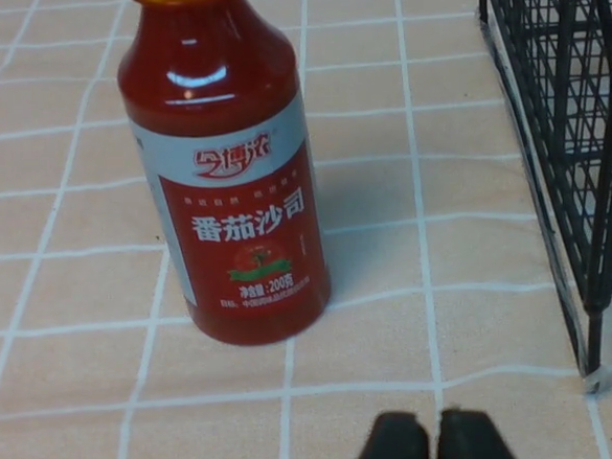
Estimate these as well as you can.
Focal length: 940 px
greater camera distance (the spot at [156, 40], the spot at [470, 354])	The spot at [470, 354]
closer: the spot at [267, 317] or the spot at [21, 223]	The spot at [267, 317]
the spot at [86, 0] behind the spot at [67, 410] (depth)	8.6 inches
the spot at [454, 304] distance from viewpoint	12.4 inches
